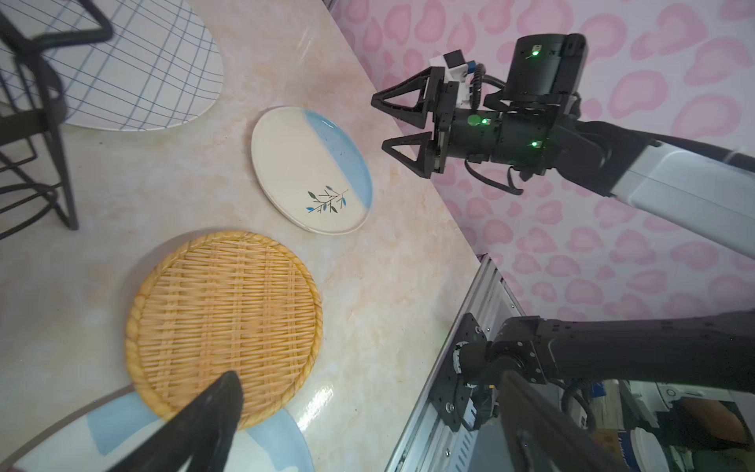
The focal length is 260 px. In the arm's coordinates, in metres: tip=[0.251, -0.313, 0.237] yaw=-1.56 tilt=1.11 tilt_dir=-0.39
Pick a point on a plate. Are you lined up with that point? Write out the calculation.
Plate: at (308, 161)
Going straight down, the gripper lands at: (217, 393)
Offset right in the image ≈ 0.055 m
Offset up in the image ≈ 0.294 m
Image right, in the arm's axes = (cos(yaw), sin(yaw)) = (cos(-1.56), sin(-1.56)) = (0.011, -1.000)
Image up, in the arm's axes = (-sin(yaw), cos(yaw)) = (1.000, 0.011)
Move = offset right × image right + offset up × image up = 0.055 × (0.011, -1.000) + 0.294 × (1.000, 0.011) = (0.295, -0.052) m
New position = tip + move = (0.251, -0.313) + (0.295, -0.052) = (0.546, -0.365) m
Length of the move = √(0.295² + (-0.052)²) = 0.300 m
Lined up (within 0.02 m)? 0.300 ≥ 0.02, so no
